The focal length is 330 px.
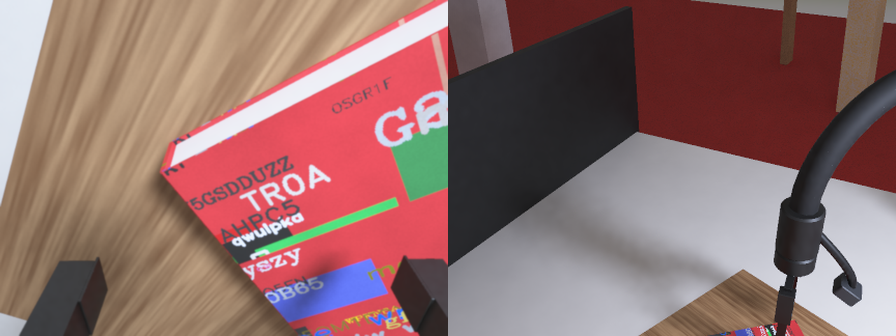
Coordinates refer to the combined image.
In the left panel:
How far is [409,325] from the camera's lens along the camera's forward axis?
167 millimetres

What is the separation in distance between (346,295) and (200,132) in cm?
10.3

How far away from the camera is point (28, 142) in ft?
0.450

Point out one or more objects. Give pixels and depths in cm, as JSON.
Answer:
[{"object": "book", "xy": [333, 179], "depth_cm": 11.7}]

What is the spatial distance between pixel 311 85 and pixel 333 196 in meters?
0.042

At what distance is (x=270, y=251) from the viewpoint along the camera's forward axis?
13.9 cm

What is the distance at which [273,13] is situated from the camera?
107 millimetres

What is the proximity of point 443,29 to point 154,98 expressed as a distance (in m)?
0.094

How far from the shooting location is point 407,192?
11.9 centimetres

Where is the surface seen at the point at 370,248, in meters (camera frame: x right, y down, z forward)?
(0.061, 0.033, 0.136)

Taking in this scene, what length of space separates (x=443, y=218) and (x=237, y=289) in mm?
112

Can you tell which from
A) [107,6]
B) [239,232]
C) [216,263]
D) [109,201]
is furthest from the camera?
[216,263]

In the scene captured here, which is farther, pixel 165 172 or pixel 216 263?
pixel 216 263

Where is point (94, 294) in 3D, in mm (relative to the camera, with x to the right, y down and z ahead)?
(-36, 35, 90)

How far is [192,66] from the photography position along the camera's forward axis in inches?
4.63

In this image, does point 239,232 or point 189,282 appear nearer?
point 239,232

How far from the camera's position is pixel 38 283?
7.53 inches

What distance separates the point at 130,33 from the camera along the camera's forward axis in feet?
0.367
